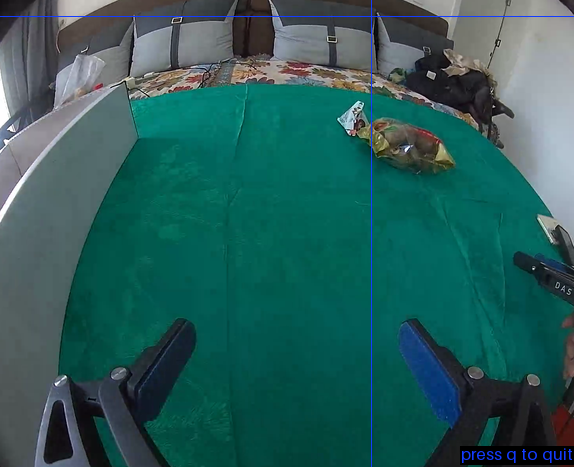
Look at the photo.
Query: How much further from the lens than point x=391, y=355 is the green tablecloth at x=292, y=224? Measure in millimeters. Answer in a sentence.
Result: It's 72 mm farther away.
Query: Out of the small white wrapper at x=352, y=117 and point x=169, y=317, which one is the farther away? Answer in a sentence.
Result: It would be the small white wrapper at x=352, y=117.
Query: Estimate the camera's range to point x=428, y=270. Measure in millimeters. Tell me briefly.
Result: 195 mm, roughly.
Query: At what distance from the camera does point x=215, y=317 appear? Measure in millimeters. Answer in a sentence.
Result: It's about 159 mm away.
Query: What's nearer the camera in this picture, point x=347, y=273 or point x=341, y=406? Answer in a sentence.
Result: Point x=341, y=406 is closer.
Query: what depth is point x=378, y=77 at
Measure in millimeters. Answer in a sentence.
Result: Its depth is about 990 mm.
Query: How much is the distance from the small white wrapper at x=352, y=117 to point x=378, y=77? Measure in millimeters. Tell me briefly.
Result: Roughly 985 mm in a straight line.
